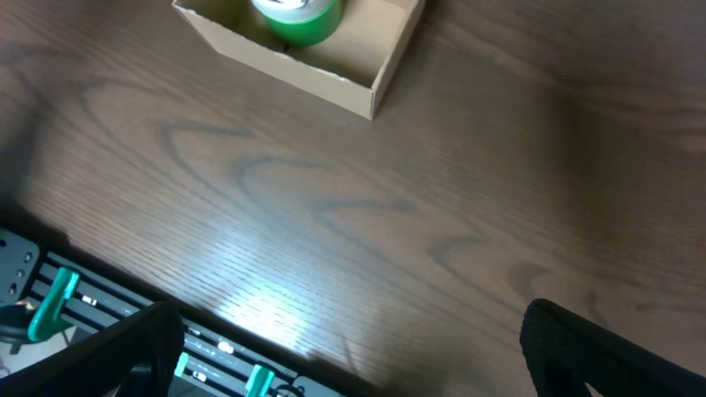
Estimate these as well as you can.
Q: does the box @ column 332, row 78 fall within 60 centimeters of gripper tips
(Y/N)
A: Y
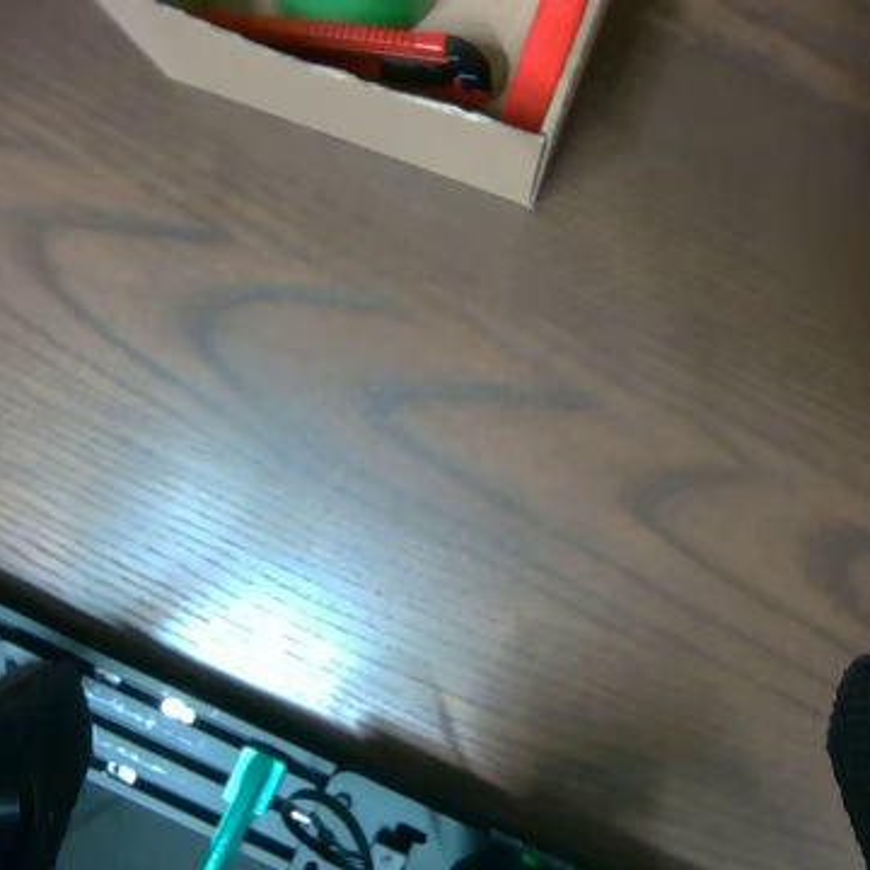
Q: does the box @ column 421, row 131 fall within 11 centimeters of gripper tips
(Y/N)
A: N
